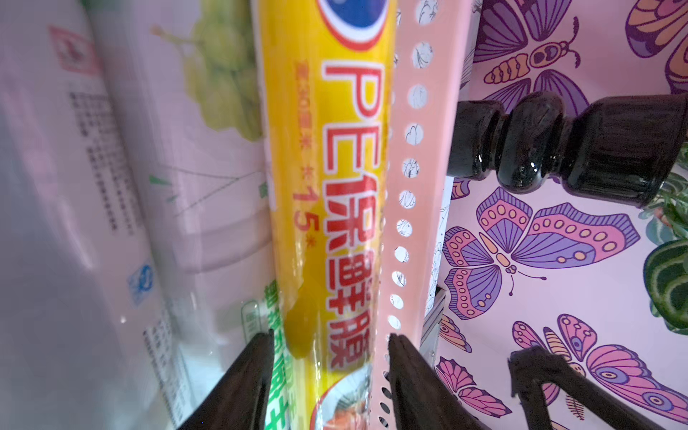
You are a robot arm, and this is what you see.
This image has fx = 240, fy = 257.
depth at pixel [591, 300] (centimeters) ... 34.1
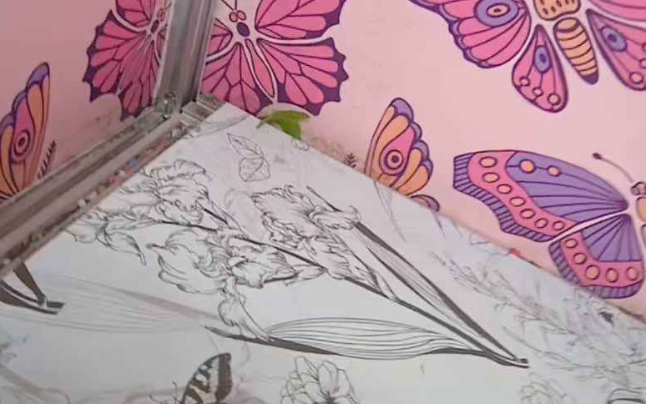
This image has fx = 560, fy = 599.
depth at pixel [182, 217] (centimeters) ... 43.4
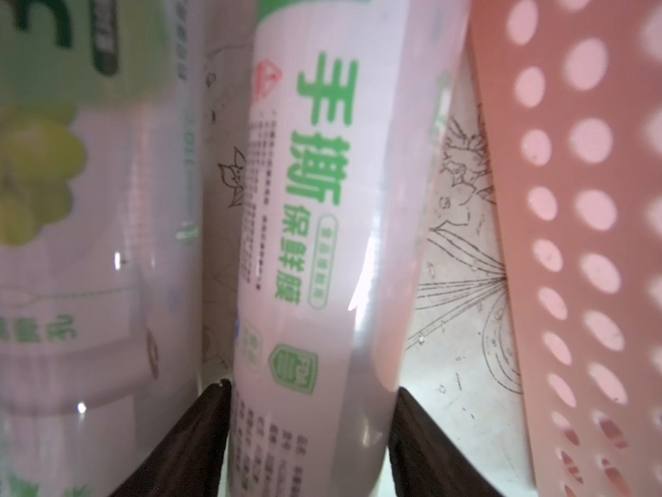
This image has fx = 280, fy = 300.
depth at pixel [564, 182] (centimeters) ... 7.0
